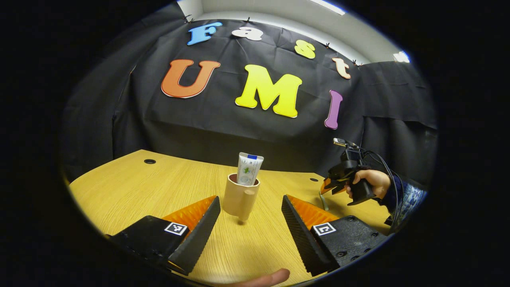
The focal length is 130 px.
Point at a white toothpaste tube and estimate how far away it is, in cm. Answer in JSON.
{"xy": [250, 162], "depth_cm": 24.0}
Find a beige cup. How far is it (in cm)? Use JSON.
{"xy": [240, 196], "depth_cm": 24.4}
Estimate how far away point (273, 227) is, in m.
0.217
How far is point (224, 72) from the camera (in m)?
0.554
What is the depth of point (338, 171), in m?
0.285
